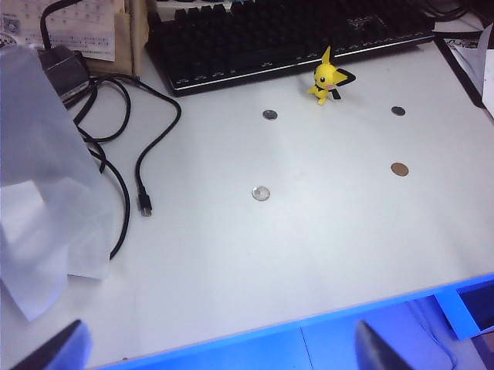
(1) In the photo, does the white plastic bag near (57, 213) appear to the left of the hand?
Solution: yep
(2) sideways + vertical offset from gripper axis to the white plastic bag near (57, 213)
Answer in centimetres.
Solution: left by 15.9 cm / down by 8.6 cm
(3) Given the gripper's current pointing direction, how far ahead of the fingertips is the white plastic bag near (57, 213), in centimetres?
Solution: 18.4 cm
